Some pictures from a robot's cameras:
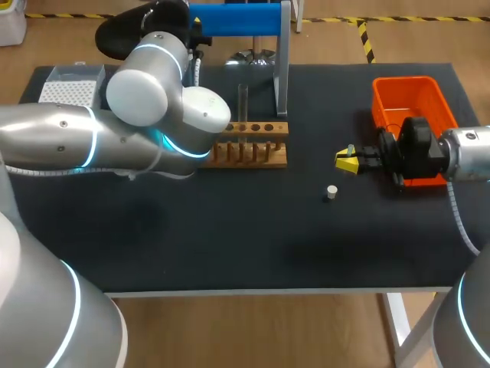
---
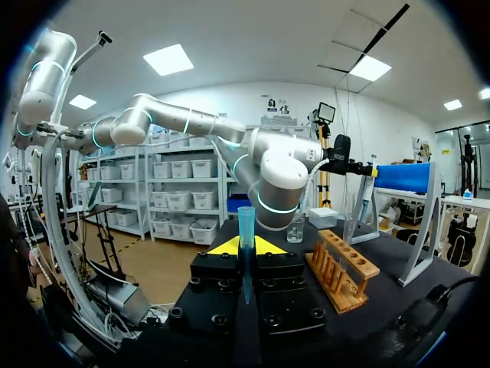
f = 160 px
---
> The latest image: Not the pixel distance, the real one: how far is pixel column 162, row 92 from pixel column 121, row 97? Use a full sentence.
The vector from pixel column 162, row 92 to pixel column 121, row 97 has a length of 3.2 feet.
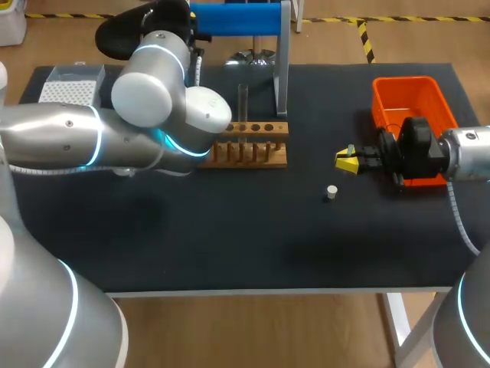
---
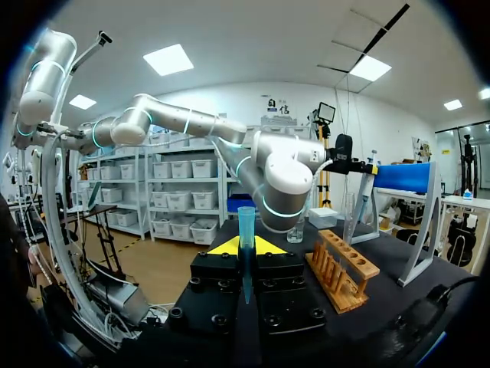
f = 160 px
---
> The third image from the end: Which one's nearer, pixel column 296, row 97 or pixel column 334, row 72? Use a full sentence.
Between pixel column 334, row 72 and pixel column 296, row 97, the nearer to the camera turns out to be pixel column 334, row 72.
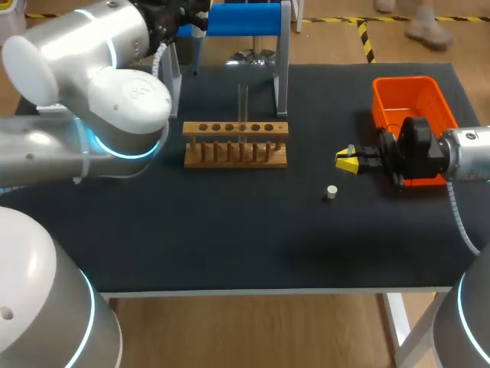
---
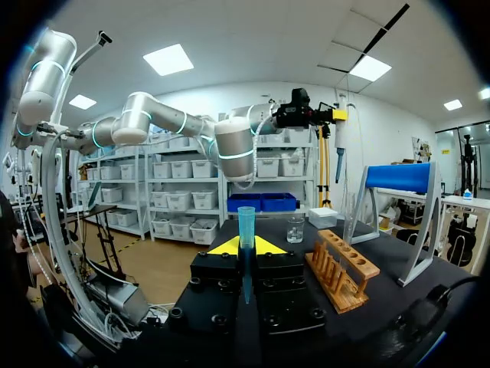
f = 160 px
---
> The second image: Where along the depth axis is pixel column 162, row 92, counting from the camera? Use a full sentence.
The distance from the camera to pixel column 162, row 92 is 8.3 feet.
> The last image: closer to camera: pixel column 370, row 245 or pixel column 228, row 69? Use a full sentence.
In the depth comparison of pixel column 370, row 245 and pixel column 228, row 69, the closer one is pixel column 370, row 245.
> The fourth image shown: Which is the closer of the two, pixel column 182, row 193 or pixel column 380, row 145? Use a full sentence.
Of pixel column 182, row 193 and pixel column 380, row 145, the camera is closer to pixel column 182, row 193.
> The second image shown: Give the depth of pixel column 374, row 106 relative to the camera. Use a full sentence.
Pixel column 374, row 106 is at a depth of 7.8 feet.
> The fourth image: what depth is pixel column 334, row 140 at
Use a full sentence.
By my estimate, pixel column 334, row 140 is 8.0 feet from the camera.
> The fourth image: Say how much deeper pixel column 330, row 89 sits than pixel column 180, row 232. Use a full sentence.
Relative to the camera, pixel column 330, row 89 is deeper than pixel column 180, row 232 by 1.4 feet.
